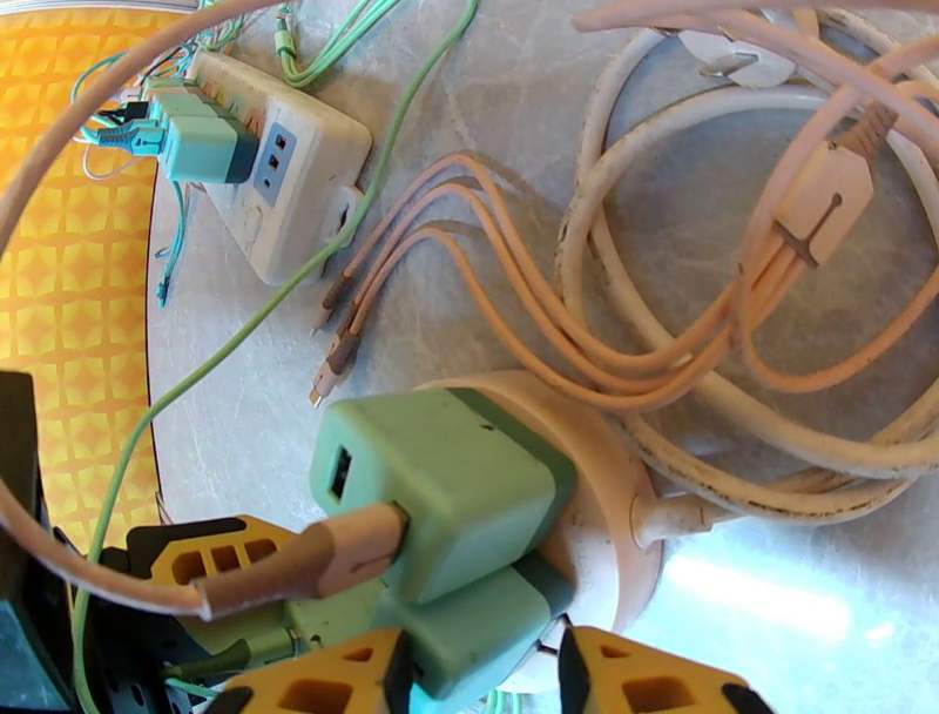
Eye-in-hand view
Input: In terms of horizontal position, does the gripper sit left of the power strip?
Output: No
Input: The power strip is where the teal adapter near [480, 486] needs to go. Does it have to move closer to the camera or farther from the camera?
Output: Farther
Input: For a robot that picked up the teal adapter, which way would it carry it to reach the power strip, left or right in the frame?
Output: Left
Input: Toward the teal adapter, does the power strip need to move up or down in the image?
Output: Down
